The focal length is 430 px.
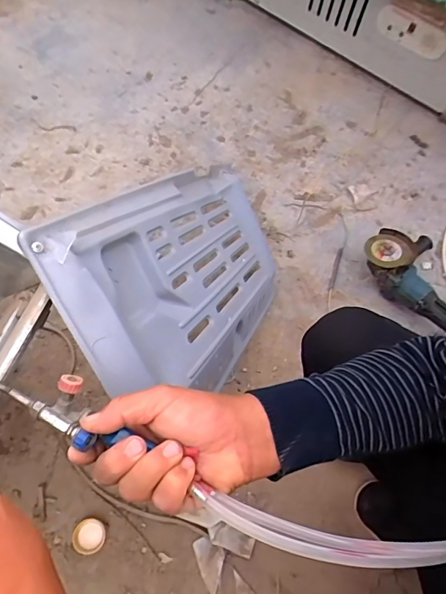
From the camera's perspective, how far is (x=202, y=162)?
3.450ft

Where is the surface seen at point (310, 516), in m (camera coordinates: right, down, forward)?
(0.153, 0.384, 0.750)

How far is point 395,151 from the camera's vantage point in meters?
1.112

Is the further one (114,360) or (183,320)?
(183,320)

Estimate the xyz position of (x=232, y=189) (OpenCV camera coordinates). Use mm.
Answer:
(17, -196, 782)

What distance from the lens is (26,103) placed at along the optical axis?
108.8 cm

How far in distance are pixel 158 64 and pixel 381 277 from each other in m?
0.824

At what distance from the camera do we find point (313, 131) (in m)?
1.123

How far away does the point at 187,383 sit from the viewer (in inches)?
19.15

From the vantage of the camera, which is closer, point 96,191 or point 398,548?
point 398,548

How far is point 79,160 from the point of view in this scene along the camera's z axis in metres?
1.007

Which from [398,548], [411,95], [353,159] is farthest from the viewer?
[411,95]

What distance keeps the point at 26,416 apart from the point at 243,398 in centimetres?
54.4

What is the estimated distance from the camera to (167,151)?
1.049m

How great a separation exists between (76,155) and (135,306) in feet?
2.235

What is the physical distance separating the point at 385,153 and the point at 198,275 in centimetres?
77.7

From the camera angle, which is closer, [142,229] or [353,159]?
[142,229]

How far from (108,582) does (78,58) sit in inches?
48.27

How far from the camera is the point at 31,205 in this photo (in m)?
0.957

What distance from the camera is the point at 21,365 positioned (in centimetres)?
79.7

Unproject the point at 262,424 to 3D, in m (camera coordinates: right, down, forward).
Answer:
(0.032, 0.101, 0.341)

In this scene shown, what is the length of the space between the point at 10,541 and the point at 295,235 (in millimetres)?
853

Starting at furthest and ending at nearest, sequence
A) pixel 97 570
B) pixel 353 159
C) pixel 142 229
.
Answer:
pixel 353 159
pixel 97 570
pixel 142 229
